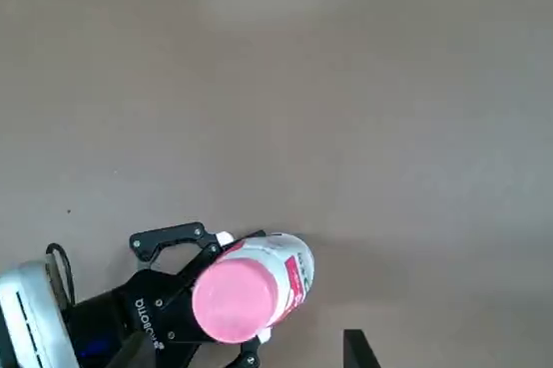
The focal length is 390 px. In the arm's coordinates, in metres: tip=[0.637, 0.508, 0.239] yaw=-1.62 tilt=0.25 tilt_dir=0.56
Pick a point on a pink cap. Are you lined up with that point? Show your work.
Pink cap: pixel (235, 296)
Spot straight below the gripper: (263, 323)
Error right in the picture ≈ -0.014 m
Error up in the picture ≈ 0.012 m
Picture right, in the arm's axes = (cos(yaw), sin(yaw)) = (cos(-1.62), sin(-1.62)) = (-0.049, -0.999)
Picture up, in the arm's axes = (-sin(yaw), cos(yaw)) = (0.999, -0.049)
Move = error right × picture right + error up × picture up = -0.014 × (-0.049, -0.999) + 0.012 × (0.999, -0.049) = (0.013, 0.013) m
Goal = tip + move = (0.637, 0.508) + (0.013, 0.013) = (0.650, 0.521) m
Distance to move = √(0.013² + 0.013²) = 0.018 m
Lined up (within 0.02 m)? 0.018 < 0.02, so yes
